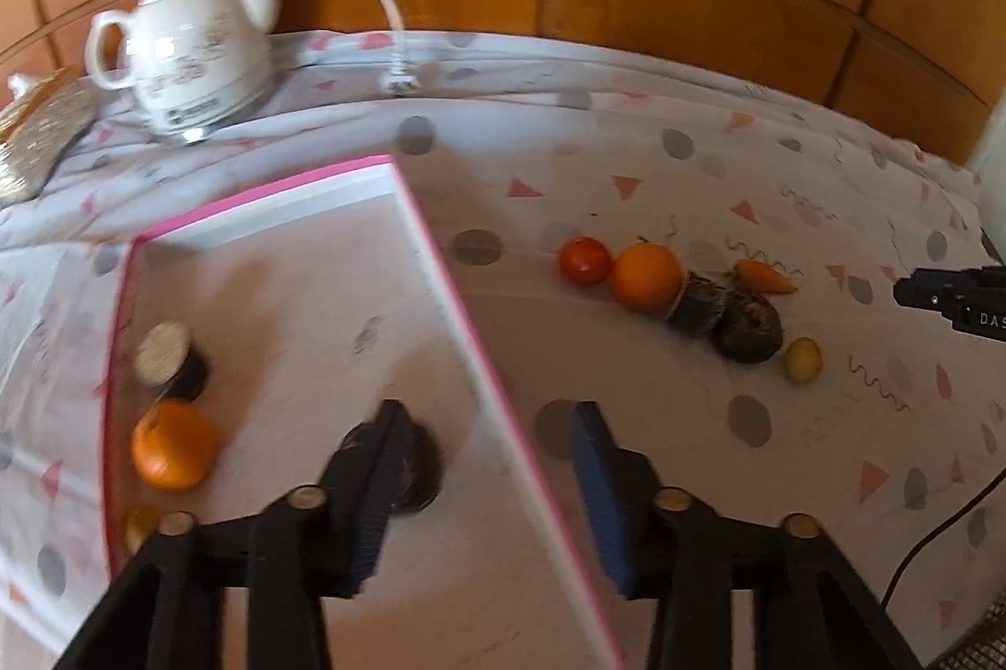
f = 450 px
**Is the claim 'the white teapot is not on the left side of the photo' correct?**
no

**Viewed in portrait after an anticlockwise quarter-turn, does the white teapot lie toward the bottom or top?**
bottom

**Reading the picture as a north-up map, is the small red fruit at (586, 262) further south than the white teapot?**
yes

